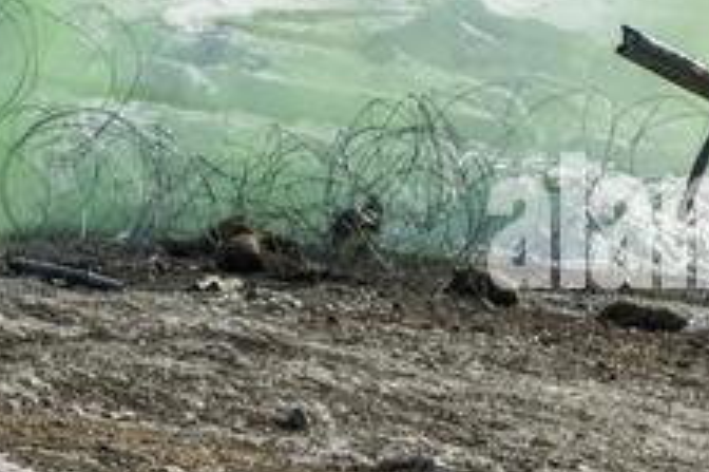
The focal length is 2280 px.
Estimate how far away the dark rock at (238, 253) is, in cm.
1254.7
